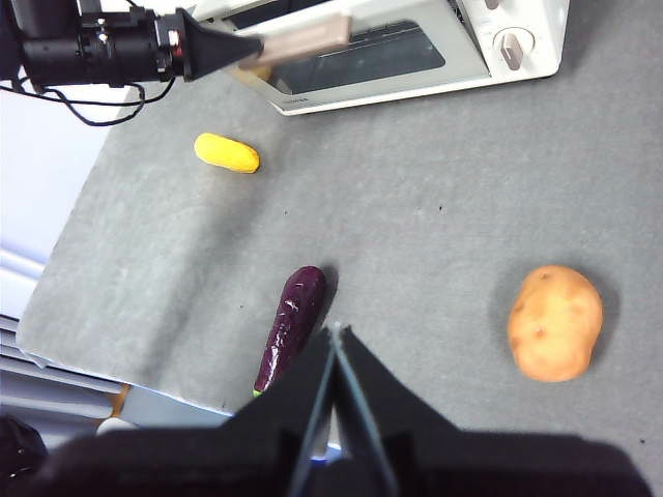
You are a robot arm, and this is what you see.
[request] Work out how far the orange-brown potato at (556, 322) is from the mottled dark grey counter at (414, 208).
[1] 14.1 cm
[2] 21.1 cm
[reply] [2] 21.1 cm
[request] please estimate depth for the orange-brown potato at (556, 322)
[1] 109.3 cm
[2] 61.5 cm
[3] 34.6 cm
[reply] [3] 34.6 cm
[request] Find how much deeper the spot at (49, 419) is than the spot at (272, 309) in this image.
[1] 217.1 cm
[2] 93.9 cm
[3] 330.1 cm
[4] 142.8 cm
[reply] [2] 93.9 cm
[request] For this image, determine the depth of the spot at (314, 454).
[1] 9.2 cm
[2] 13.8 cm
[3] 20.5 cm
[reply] [1] 9.2 cm
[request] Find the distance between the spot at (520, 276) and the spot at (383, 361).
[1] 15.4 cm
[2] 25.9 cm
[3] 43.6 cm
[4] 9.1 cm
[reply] [1] 15.4 cm
